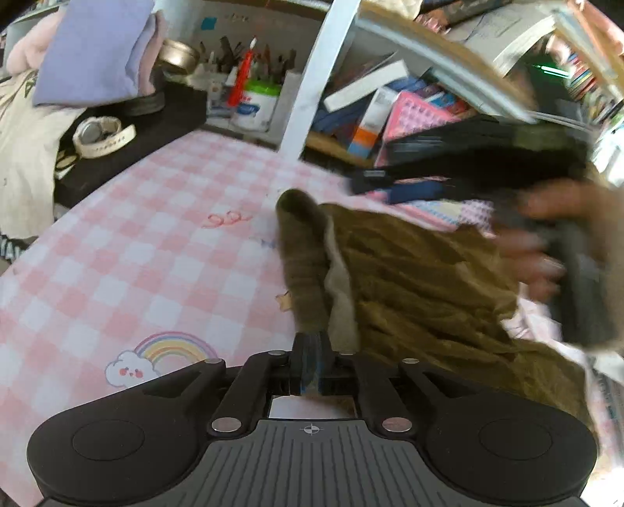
* **measured depth of the spot at (78, 371):** 14 cm
* **the spot at (70, 357) ↔ the spot at (454, 389) distance:** 23 cm
* **spatial distance the spot at (357, 127) to the spot at (296, 402):** 47 cm
* **camera depth of the spot at (93, 136):** 28 cm
* **more remote of the spot at (454, 389) and the spot at (234, 37):** the spot at (234, 37)
* **closer to camera (the spot at (70, 357) vs the spot at (357, 127)):** the spot at (70, 357)
